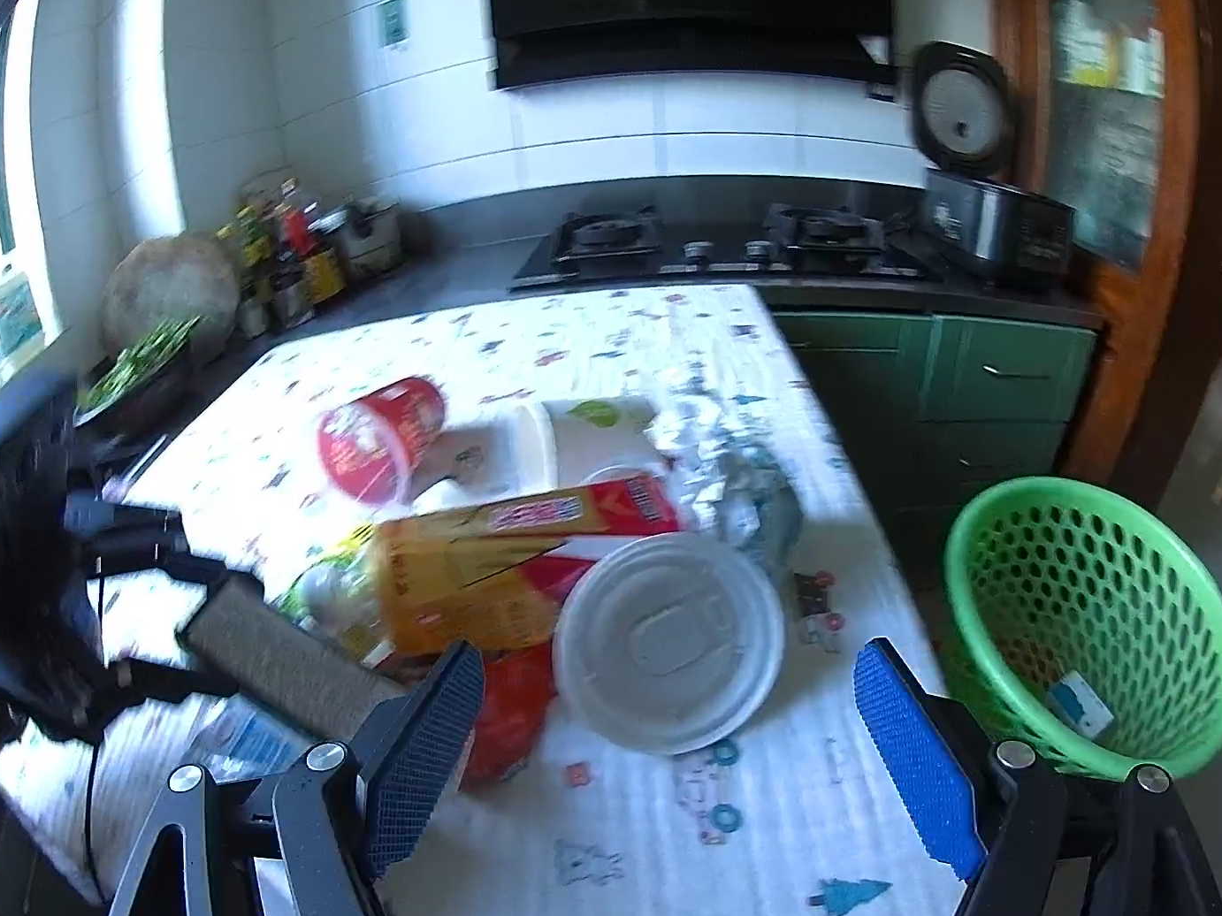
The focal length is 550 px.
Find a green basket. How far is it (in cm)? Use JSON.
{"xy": [1062, 576], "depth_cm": 40.3}
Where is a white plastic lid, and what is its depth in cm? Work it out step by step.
Position in the image: (668, 640)
Edges: (605, 735), (734, 551)
Apparent span = √((734 − 605)² + (735 − 551)²) = 225 px
True span ≈ 9.6 cm
Distance from the camera = focal length × true span / apparent span = 550 × 9.6 / 225 = 23.5 cm
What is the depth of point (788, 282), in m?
0.787
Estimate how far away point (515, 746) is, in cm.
21.9
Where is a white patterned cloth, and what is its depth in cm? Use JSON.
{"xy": [752, 888], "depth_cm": 17.0}
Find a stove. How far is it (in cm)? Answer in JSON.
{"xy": [797, 240], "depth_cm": 92.6}
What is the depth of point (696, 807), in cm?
20.0
